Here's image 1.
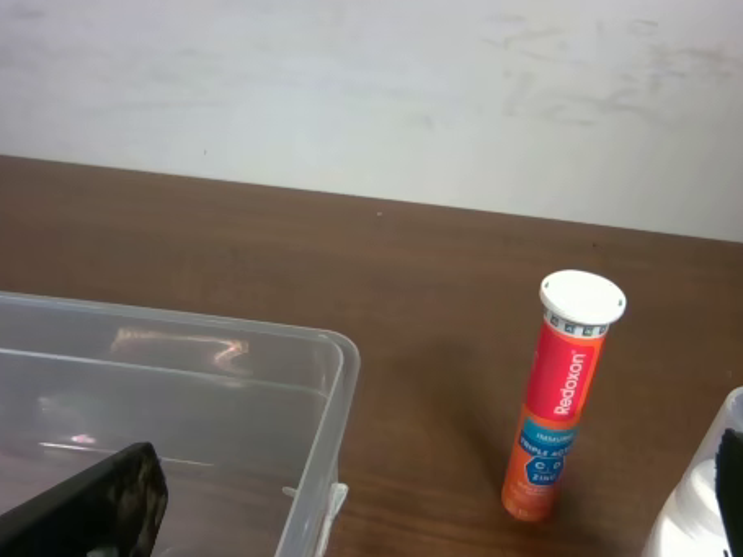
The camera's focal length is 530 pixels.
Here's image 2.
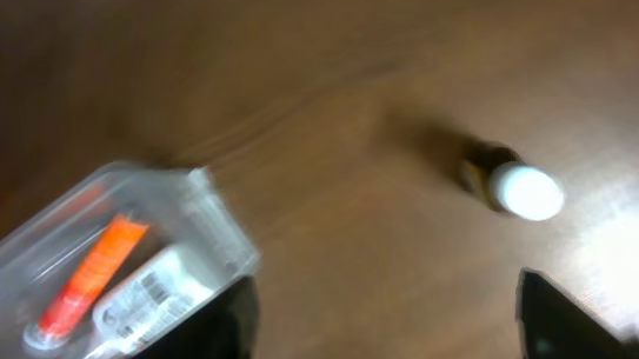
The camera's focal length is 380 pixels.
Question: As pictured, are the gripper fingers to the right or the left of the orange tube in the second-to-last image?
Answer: left

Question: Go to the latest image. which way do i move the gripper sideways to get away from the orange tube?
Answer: right

